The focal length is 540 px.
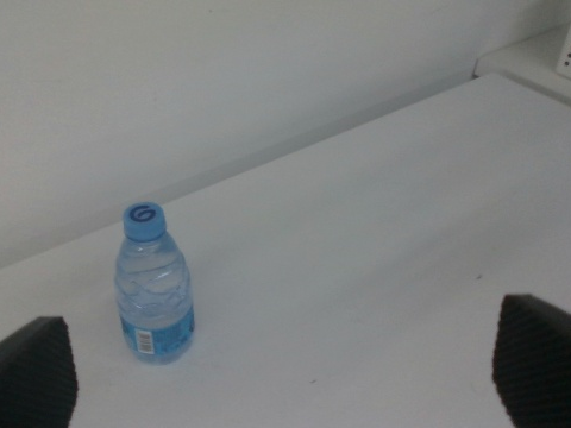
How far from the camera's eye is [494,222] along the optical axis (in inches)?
25.94

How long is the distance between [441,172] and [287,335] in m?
0.333

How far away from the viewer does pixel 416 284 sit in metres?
0.588

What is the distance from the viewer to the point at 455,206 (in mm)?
678

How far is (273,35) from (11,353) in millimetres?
641

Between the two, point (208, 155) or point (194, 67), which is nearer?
point (194, 67)

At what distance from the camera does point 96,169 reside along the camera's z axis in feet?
2.116

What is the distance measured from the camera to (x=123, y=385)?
0.490 m

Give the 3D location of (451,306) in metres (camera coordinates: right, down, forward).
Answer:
(0.173, 0.096, 0.569)

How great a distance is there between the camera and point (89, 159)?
0.632m

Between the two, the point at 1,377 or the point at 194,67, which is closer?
the point at 1,377

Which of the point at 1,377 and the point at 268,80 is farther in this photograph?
the point at 268,80

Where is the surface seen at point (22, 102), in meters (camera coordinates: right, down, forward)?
(-0.271, -0.114, 0.548)

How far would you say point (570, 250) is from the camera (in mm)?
635

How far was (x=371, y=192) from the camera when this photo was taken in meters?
0.698

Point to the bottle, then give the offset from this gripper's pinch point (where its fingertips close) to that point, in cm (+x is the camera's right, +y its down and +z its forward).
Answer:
(155, 291), offset (-10.7, 3.5, 32.2)

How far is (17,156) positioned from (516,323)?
58.2 centimetres

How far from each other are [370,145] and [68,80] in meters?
0.410
